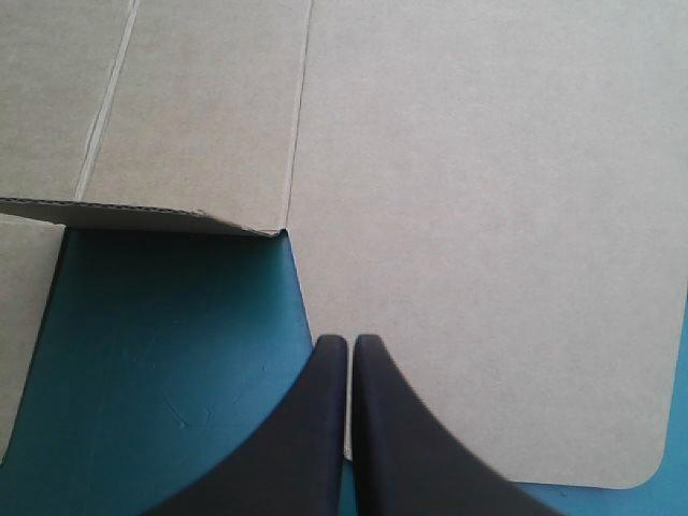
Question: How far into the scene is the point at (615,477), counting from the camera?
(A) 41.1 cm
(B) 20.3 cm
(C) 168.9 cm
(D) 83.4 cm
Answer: (B)

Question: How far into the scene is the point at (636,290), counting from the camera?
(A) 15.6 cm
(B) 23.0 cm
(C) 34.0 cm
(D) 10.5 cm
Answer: (B)

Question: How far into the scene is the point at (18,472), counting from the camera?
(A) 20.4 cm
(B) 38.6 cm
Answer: (A)

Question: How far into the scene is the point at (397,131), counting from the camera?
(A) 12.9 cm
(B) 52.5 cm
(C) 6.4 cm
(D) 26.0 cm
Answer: (D)

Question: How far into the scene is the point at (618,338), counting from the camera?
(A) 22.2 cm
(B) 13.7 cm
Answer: (A)

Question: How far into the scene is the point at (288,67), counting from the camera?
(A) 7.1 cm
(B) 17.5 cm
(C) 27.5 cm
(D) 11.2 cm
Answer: (C)

